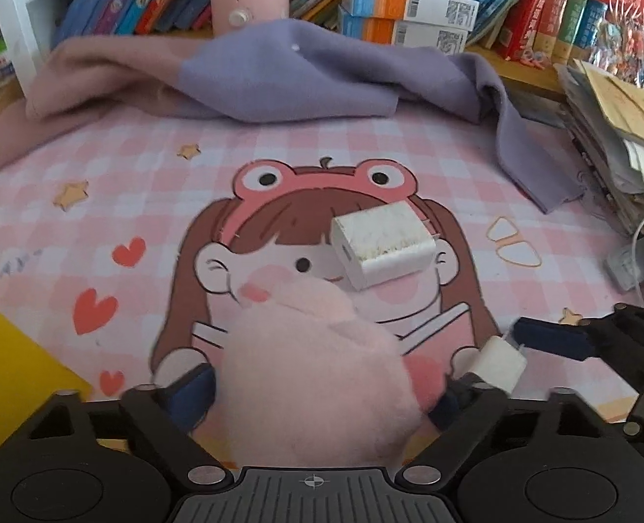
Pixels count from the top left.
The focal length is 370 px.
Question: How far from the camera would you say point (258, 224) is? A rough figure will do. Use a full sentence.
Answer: The depth of point (258, 224) is 246mm.

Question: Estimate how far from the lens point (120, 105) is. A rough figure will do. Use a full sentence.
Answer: In camera coordinates, point (120, 105) has a depth of 337mm.

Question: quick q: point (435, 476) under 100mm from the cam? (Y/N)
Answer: Y

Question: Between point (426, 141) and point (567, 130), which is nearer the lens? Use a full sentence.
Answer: In the depth comparison of point (567, 130) and point (426, 141), the closer one is point (426, 141).

